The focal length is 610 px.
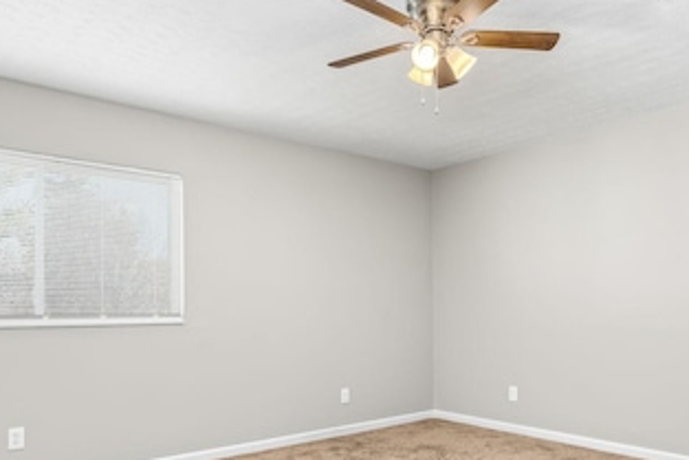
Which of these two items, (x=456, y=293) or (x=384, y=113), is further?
(x=456, y=293)

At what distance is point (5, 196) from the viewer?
12.3 ft

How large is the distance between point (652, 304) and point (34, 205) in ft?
13.2

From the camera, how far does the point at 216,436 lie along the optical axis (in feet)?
14.3

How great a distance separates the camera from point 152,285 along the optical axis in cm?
426

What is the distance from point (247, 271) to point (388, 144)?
153 centimetres

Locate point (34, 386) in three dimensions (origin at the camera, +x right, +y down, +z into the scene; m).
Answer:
(-1.83, 0.95, 3.70)

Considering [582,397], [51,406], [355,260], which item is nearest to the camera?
[51,406]

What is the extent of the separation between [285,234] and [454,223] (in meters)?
1.64

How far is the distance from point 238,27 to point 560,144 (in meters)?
2.76

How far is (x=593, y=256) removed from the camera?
4462 millimetres

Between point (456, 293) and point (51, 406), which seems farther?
point (456, 293)

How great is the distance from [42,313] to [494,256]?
342 centimetres

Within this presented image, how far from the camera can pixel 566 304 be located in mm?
4604

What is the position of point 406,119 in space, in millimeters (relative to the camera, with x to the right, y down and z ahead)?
(455, -751, 4472)

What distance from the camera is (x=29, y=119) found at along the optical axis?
3.93 m

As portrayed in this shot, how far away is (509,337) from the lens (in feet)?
16.4

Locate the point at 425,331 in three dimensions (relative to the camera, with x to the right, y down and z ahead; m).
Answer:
(0.79, 0.98, 5.70)

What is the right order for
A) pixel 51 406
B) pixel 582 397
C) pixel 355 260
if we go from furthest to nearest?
pixel 355 260, pixel 582 397, pixel 51 406

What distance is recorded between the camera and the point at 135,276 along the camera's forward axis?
13.7 feet

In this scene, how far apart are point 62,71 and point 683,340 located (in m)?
4.15

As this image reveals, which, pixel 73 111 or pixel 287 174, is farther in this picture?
pixel 287 174

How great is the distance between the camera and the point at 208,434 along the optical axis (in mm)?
4315
